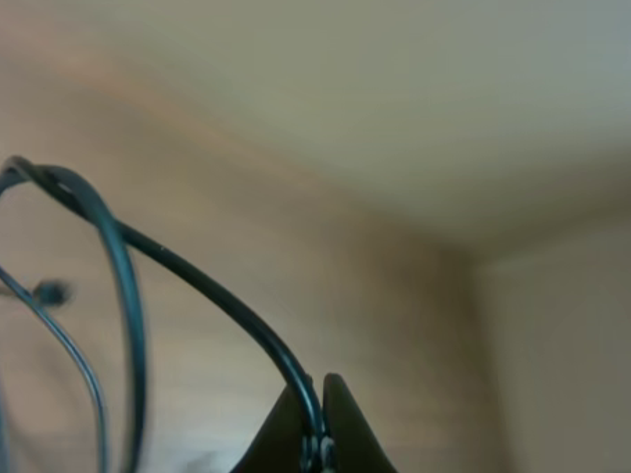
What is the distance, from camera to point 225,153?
0.576 m

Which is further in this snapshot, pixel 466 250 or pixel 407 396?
pixel 466 250

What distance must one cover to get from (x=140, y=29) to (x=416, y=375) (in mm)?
618

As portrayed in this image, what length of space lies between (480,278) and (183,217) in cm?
75.8

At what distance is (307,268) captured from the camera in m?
0.616

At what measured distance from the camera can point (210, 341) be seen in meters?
0.468

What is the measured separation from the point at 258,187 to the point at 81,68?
0.241 metres

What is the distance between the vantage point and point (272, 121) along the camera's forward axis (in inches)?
24.21

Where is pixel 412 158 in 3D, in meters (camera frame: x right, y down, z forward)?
(0.150, -0.120, 0.693)

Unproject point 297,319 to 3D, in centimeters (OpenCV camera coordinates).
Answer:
(-2.3, 10.5, 57.0)

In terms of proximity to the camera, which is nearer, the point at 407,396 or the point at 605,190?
the point at 407,396

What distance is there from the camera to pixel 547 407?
34.04 inches

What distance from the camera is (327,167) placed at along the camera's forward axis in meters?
0.705

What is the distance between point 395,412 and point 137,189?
0.468 meters

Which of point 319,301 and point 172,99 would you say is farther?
point 319,301

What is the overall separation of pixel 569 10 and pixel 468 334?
24.56 inches

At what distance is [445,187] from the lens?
0.765m

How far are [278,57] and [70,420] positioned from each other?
0.416m

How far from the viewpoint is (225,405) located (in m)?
0.455

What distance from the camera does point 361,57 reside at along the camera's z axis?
520 millimetres

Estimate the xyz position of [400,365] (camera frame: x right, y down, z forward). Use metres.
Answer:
(0.132, 0.201, 0.698)

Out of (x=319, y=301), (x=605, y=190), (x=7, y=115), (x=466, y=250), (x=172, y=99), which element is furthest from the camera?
(x=466, y=250)

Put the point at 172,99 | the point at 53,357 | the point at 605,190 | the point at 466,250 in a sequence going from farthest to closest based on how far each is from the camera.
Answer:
the point at 466,250 → the point at 605,190 → the point at 172,99 → the point at 53,357
